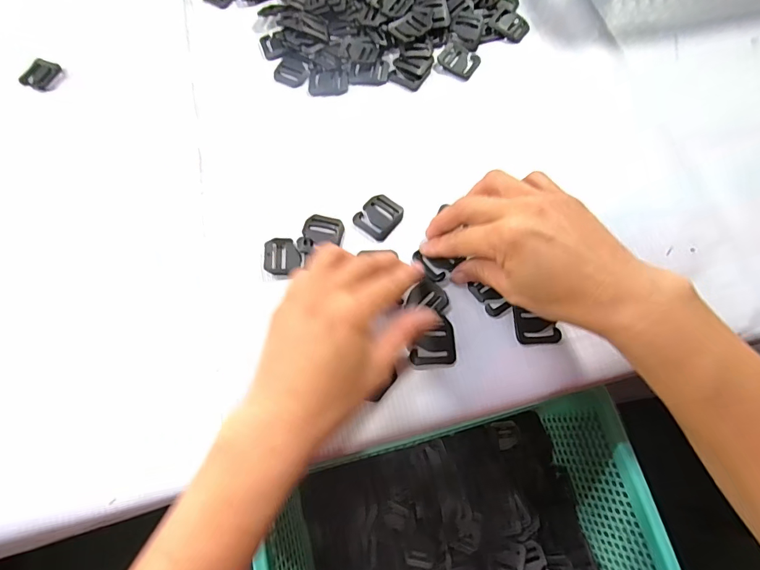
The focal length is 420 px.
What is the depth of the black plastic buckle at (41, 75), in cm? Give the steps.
Opposite edges: (53, 62), (30, 88)
True size ≈ 3.2 cm
Size in pixels = √((53 - 30)² + (88 - 62)²) = 35 px
Depth = focal length × true size / size in pixels = 420 × 3.2 / 35 = 38.4 cm
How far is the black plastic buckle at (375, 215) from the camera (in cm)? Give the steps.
Opposite edges: (390, 199), (366, 233)
True size ≈ 3.3 cm
Size in pixels = √((390 - 366)² + (233 - 199)²) = 42 px
Depth = focal length × true size / size in pixels = 420 × 3.3 / 42 = 33.0 cm
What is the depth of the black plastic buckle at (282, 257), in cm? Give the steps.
Opposite edges: (263, 257), (302, 257)
True size ≈ 2.9 cm
Size in pixels = 302 - 263 = 39 px
Depth = focal length × true size / size in pixels = 420 × 2.9 / 39 = 31.2 cm
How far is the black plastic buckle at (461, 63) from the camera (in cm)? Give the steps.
Opposite edges: (441, 51), (475, 71)
True size ≈ 3.6 cm
Size in pixels = √((475 - 441)² + (71 - 51)²) = 39 px
Depth = focal length × true size / size in pixels = 420 × 3.6 / 39 = 38.8 cm
